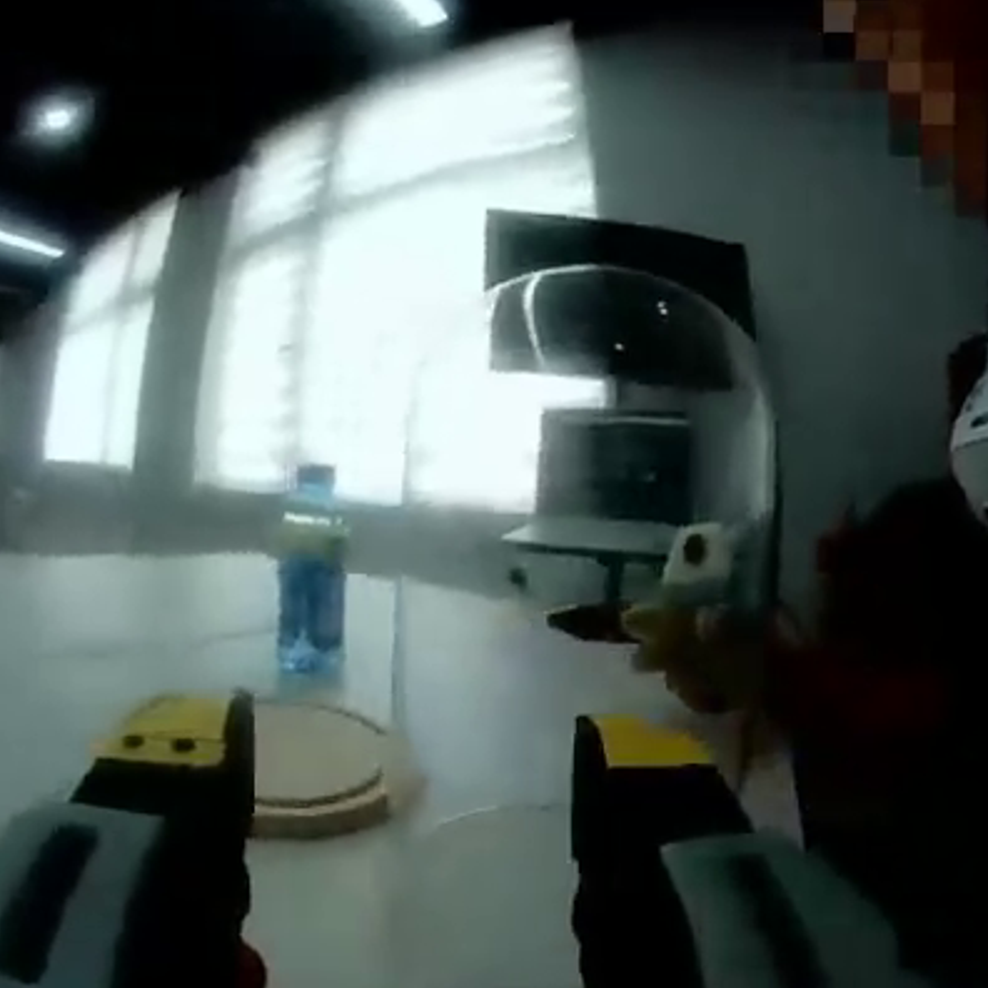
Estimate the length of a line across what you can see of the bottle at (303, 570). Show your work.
Actual span ≈ 6.6 cm
Opposite edges: (278, 570), (343, 570)
Apparent span = 343 - 278 = 65 px
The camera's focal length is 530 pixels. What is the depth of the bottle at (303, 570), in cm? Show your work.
Depth = focal length * actual span / apparent span = 530 * 6.6 / 65 = 53.8 cm
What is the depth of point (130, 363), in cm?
288.0
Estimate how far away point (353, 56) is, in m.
2.085
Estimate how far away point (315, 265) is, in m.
2.020
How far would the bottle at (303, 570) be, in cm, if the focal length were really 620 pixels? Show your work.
Depth = focal length * actual span / apparent span = 620 * 6.6 / 65 = 63.0 cm
